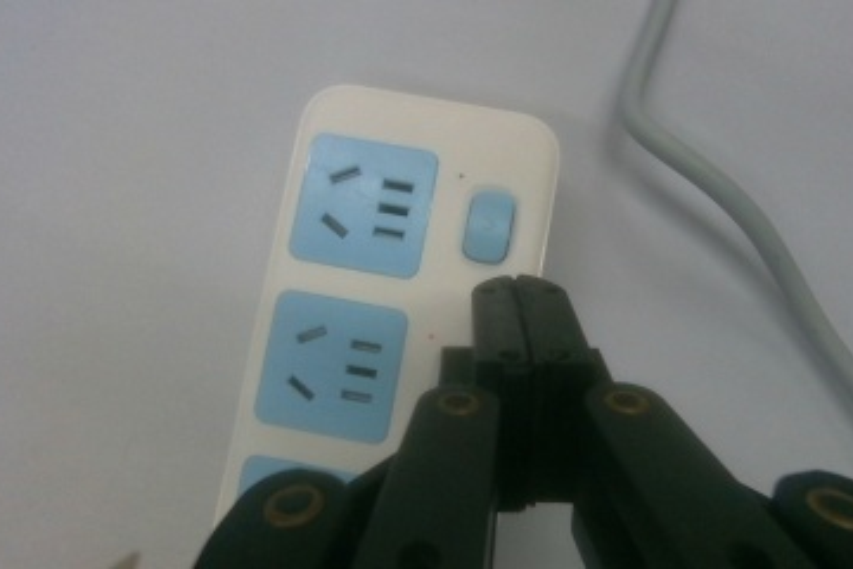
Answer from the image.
**How far away from the viewer does the blue switch button sit?
[A] 13 cm [B] 23 cm**
A

**How far away from the viewer does the power strip sit?
[A] 26 cm [B] 13 cm [C] 7 cm [D] 51 cm**
B

**will need to grip the blue switch button, how wide is it
Measure in cm. No need to be exact.**
1 cm.

